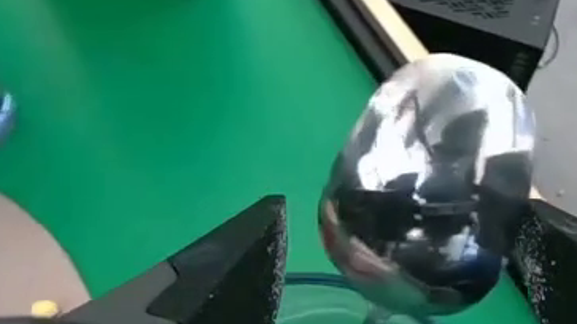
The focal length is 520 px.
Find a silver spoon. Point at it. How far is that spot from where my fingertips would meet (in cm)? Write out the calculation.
Where the fingertips would meet: at (407, 219), depth ≈ 10.9 cm
Silver spoon: at (433, 186), depth ≈ 9.9 cm
Ahead = object depth - fingertip depth = 9.9 - 10.9 = -1.0 cm
Right of the fingertips ≈ 0.4 cm
Down from the fingertips ≈ -0.8 cm
Distance = √(ahead² + right² + down²) = √((-1.0)² + 0.4² + (-0.8)²) = 1.3 cm
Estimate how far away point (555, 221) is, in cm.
9.2
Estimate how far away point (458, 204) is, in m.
0.10
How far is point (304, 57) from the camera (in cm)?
35.6
